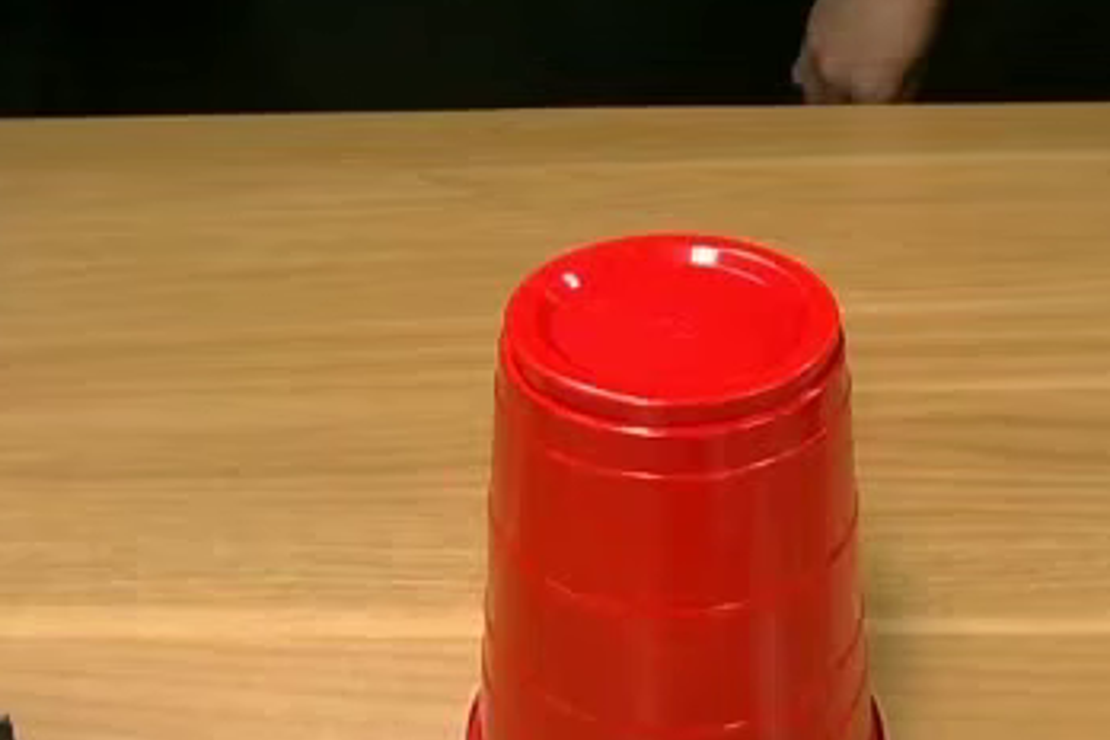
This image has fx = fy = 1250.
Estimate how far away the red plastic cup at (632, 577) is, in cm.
24.2
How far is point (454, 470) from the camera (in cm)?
37.7
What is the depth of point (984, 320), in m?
0.442
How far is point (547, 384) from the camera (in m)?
0.215
